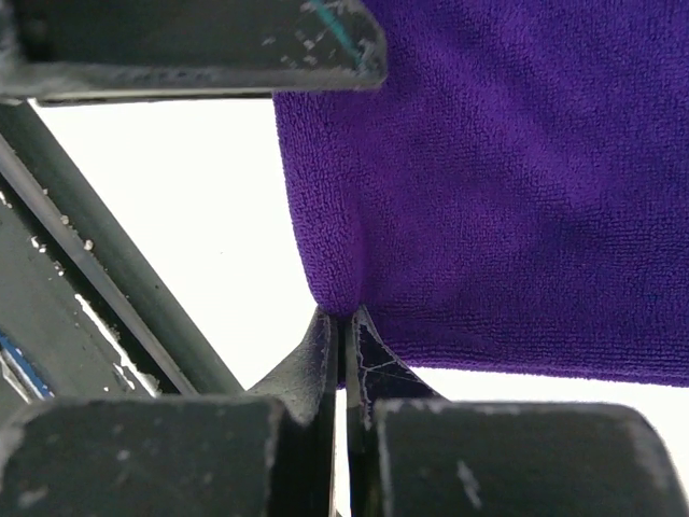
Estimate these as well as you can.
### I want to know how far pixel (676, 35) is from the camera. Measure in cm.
Pixel (676, 35) has a depth from the camera of 11.7cm.

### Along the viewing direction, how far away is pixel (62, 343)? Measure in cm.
Pixel (62, 343) sits 22.7cm from the camera.

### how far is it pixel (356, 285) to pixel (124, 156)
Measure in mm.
The 3D distance between pixel (356, 285) and pixel (124, 156) comes to 119mm.

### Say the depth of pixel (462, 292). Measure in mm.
The range from the camera to pixel (462, 292) is 140mm.

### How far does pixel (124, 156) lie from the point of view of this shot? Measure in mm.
Relative to the camera, pixel (124, 156) sits at a depth of 190mm.

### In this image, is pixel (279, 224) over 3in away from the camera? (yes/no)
Yes

